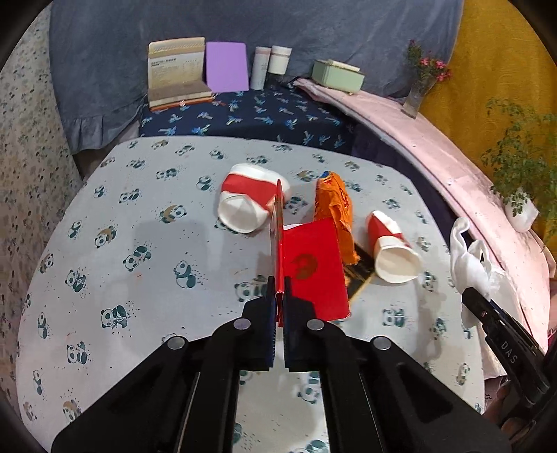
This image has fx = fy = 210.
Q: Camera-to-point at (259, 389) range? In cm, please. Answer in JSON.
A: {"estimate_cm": 14.9}
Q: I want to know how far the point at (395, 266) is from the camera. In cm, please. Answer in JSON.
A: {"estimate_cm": 22.0}
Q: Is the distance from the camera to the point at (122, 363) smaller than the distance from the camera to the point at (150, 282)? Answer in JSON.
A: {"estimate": true}
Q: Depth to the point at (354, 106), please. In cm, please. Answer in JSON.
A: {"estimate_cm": 61.3}
